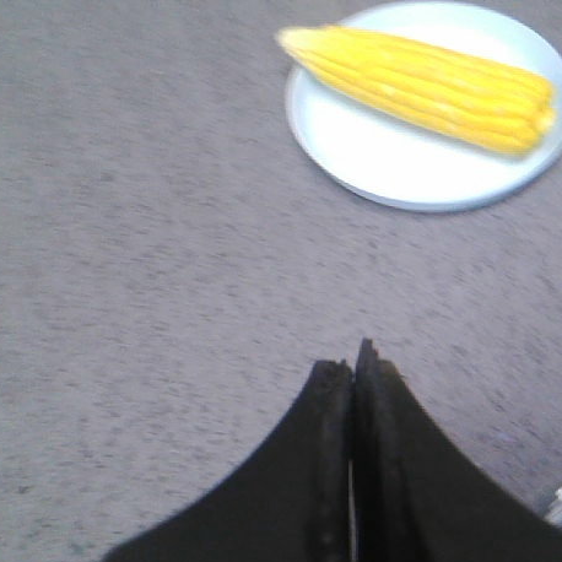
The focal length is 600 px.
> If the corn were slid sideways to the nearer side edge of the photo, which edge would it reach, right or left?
right
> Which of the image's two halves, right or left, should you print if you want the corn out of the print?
left
